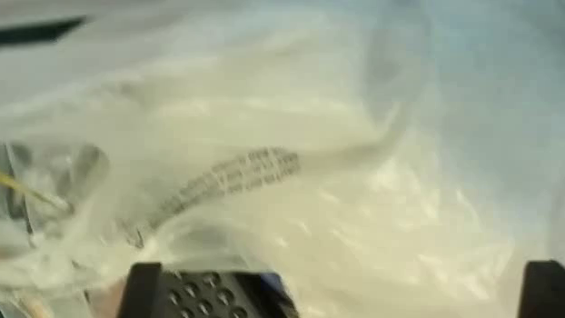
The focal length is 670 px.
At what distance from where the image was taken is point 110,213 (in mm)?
274

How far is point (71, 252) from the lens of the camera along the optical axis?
0.289 metres

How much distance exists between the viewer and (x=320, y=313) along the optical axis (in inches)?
10.71

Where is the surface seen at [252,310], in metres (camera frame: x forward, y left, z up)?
(0.296, 0.013, -0.068)

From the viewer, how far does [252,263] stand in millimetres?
273

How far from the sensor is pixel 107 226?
0.917 feet

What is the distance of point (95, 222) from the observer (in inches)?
10.93

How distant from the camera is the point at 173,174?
25.6 cm

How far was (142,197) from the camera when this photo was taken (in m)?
0.267

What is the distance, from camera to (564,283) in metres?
0.146
